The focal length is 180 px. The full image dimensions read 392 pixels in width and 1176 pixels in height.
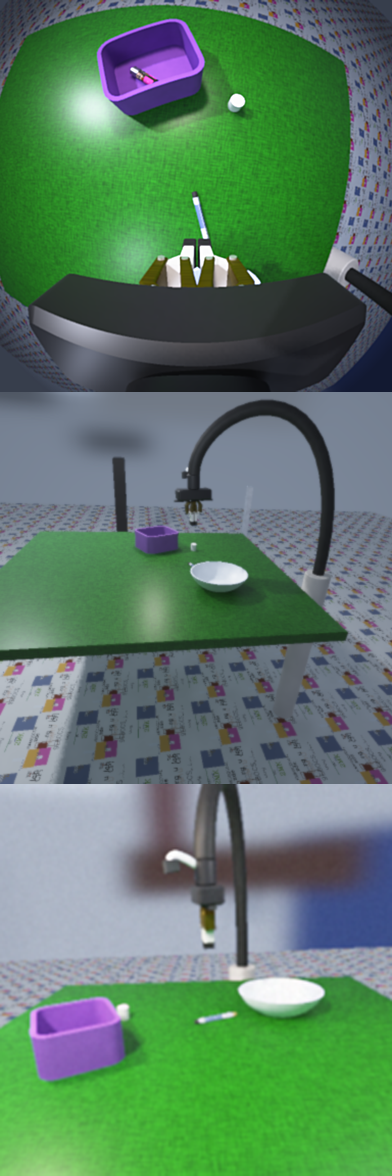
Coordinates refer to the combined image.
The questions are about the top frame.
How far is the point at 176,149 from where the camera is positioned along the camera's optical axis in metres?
0.297

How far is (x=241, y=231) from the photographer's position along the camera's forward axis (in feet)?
1.046

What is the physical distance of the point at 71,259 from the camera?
314mm

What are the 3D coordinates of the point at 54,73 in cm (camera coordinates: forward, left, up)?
(25.9, 33.5, 29.0)

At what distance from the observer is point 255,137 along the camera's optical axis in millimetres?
299

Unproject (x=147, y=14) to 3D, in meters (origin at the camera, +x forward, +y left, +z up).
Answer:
(0.252, 0.115, 0.422)

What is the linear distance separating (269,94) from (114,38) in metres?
0.303

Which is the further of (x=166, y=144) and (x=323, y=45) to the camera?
(x=323, y=45)

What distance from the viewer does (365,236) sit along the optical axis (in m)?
1.091

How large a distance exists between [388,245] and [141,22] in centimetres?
267.0

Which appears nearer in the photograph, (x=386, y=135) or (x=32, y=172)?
(x=32, y=172)

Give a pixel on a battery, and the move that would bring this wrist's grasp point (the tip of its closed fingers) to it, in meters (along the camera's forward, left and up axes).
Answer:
[142,75], offset (0.108, 0.096, 0.258)

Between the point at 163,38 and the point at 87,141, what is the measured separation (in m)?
0.243

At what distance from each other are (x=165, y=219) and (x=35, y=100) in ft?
1.416

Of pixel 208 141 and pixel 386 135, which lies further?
pixel 386 135

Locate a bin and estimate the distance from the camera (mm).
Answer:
(154,58), 269 mm

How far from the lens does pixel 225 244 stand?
0.320 meters

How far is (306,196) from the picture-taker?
31.6 cm

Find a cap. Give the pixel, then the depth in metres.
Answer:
[235, 103], 0.264 metres

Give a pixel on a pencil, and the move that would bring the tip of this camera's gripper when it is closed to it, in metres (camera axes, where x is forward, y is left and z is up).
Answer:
(200,215), offset (0.154, -0.007, 0.014)

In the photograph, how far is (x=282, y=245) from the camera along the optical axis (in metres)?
0.326
